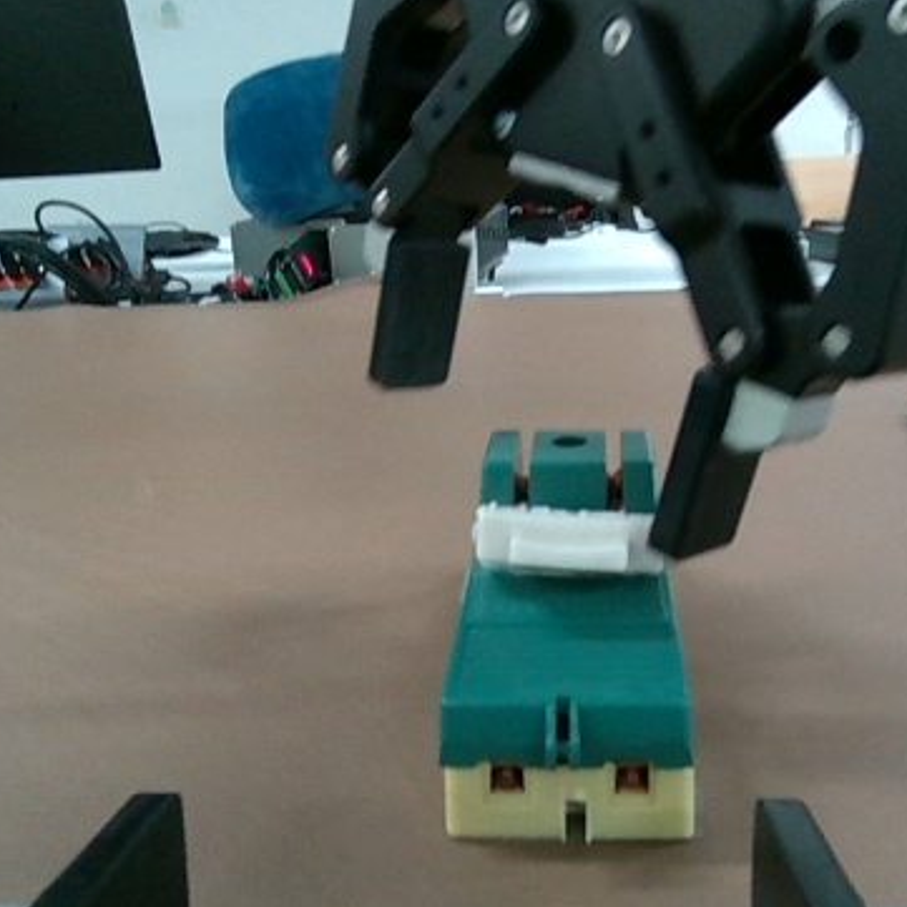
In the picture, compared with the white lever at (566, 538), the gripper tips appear lower.
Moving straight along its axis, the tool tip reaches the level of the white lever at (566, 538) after 0.029 m.
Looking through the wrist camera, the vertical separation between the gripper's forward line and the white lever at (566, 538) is 0.049 m up.
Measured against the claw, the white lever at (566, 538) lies right.
